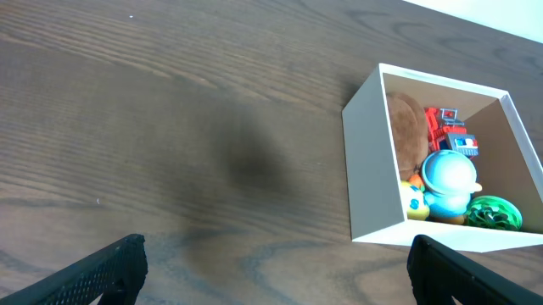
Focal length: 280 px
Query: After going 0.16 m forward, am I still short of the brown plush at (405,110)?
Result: yep
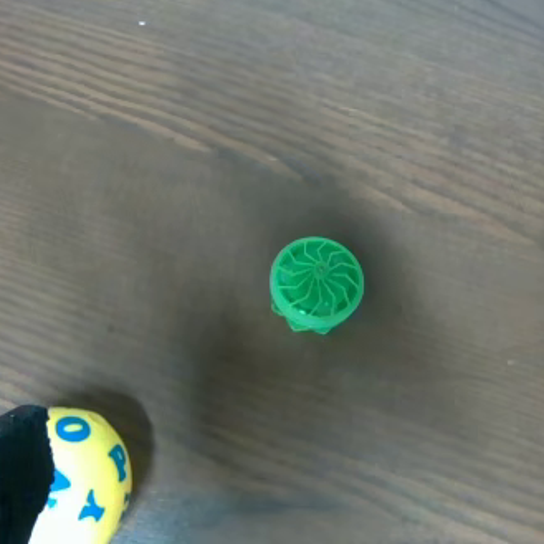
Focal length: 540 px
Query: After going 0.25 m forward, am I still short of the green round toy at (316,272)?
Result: nope
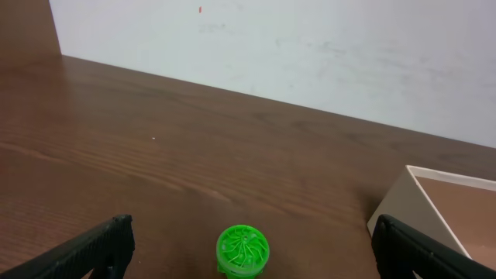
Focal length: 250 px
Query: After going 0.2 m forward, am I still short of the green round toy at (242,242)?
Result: nope
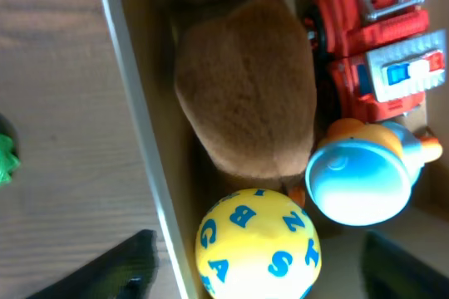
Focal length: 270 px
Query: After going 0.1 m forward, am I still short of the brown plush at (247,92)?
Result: nope
